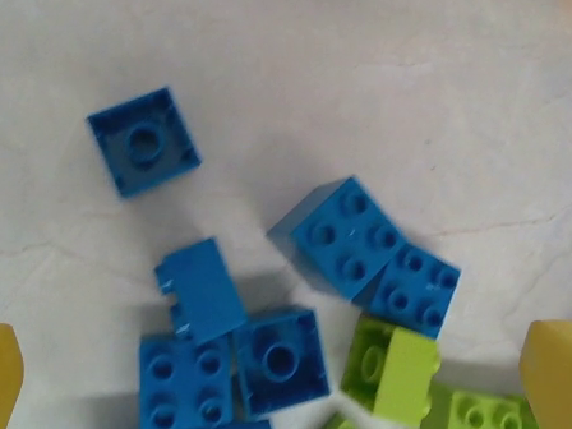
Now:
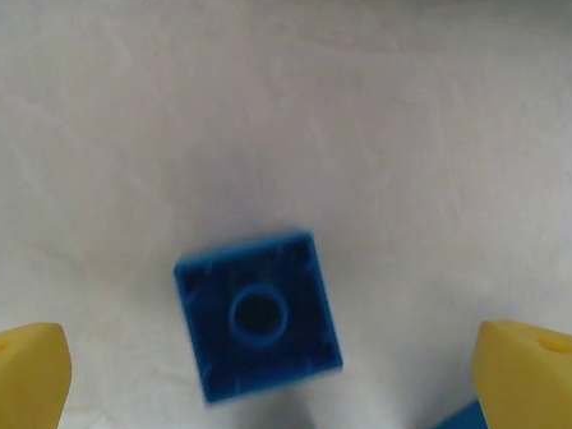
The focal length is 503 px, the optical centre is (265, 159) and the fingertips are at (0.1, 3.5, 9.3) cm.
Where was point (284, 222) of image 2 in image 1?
[152, 88]
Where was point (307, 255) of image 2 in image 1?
[168, 101]
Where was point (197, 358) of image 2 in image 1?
[110, 168]
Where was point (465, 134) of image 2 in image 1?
[266, 34]
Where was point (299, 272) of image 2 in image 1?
[165, 113]
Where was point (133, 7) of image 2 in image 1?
out of view
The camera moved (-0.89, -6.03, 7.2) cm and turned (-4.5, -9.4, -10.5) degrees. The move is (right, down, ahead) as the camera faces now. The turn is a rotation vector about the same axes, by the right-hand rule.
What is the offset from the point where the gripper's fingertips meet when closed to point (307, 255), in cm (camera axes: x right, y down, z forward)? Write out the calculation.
Match in image 1: (168, 101)
Lens distortion: small
Corrected for the turn = (168, 101) rotated by (4.5, 9.4, 10.5) degrees = (266, 53)
Disparity in y = 53 − 255 = -202 px
Pixels from centre = 53 − 159 = -106 px
Depth = (focal length × move down − pixels from centre × move ahead) ÷ disparity = (503 × (-6.03) − (-106) × 7.2) ÷ (-202) = (-3033.09 − (-763.2)) ÷ (-202) = -2269.89 ÷ (-202) = 11.2 cm
Right of the camera = (x − centre x) × depth ÷ focal length = (307 − 265) × 11.2 ÷ 503 = 0.9 cm
Down from the camera = (y − centre y) × depth ÷ focal length = (255 − 159) × 11.2 ÷ 503 = 2.1 cm
Offset = (right, down, depth) − fingertips = (0.9, 2.1, 11.2) − (0.1, 3.5, 9.3) = (0.8, -1.4, 1.9) cm
Between the fingers? no
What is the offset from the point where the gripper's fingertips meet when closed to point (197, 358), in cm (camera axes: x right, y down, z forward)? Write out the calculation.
Match in image 1: (110, 168)
Lens distortion: small
Corrected for the turn = (110, 168) rotated by (4.5, 9.4, 10.5) degrees = (200, 109)
Disparity in y = 109 − 358 = -249 px
Pixels from centre = 109 − 159 = -50 px
Depth = (focal length × move down − pixels from centre × move ahead) ÷ disparity = (503 × (-6.03) − (-50) × 7.2) ÷ (-249) = (-3033.09 − (-360)) ÷ (-249) = -2673.09 ÷ (-249) = 10.7 cm
Right of the camera = (x − centre x) × depth ÷ focal length = (197 − 265) × 10.7 ÷ 503 = -1.4 cm
Down from the camera = (y − centre y) × depth ÷ focal length = (358 − 159) × 10.7 ÷ 503 = 4.2 cm
Offset = (right, down, depth) − fingertips = (-1.4, 4.2, 10.7) − (0.1, 3.5, 9.3) = (-1.5, 0.7, 1.4) cm
Between the fingers? maybe
